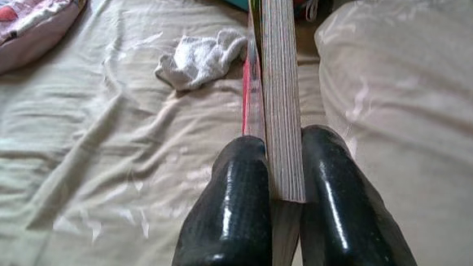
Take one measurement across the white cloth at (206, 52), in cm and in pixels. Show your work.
Physical span ≈ 16.1 cm
Edge pixels: (170, 85), (234, 29)
Span in pixels = √((234 - 170)² + (85 - 29)²) = 85 px
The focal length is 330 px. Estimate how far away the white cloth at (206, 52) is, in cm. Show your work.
Distance from the camera = focal length · physical span / span in pixels = 330 · 16.1 / 85 = 62.5 cm
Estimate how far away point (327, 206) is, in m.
0.06
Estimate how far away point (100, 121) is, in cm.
49.7
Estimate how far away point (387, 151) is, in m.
0.32
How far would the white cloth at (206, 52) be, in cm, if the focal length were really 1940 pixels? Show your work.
Distance from the camera = focal length · physical span / span in pixels = 1940 · 16.1 / 85 = 367.5 cm
